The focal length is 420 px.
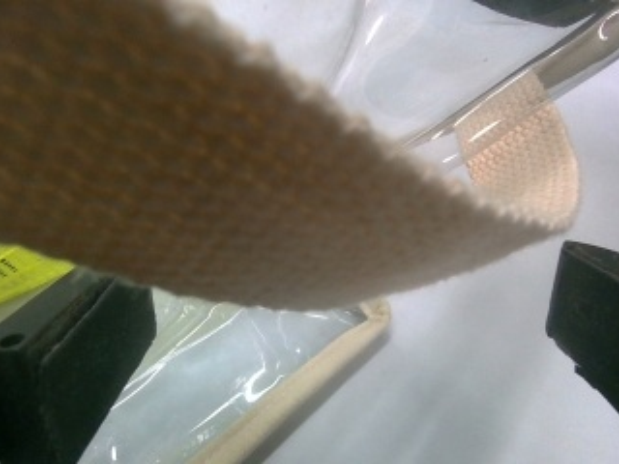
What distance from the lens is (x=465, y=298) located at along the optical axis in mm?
191

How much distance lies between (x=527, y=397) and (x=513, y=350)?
20mm

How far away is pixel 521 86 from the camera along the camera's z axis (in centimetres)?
11.1

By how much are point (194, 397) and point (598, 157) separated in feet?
1.051

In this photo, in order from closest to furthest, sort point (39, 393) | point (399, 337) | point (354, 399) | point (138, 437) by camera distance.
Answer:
point (39, 393), point (138, 437), point (354, 399), point (399, 337)

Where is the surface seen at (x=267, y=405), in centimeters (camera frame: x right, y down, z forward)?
(-1.3, 5.5, 13.3)

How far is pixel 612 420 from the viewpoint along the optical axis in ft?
0.522

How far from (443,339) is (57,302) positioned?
0.484 feet

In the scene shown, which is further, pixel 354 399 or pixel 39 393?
pixel 354 399

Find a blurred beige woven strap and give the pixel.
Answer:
[190, 163]

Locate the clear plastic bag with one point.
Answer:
(236, 356)

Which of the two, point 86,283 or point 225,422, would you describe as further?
point 225,422

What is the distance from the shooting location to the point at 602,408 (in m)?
0.162

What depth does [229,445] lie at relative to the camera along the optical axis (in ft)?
0.402

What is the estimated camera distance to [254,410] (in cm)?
13.1

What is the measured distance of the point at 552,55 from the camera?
108 mm

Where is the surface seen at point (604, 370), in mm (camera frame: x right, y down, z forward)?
(52, 24, 73)

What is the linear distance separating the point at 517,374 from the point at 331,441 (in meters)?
0.082

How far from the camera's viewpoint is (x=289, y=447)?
0.440ft
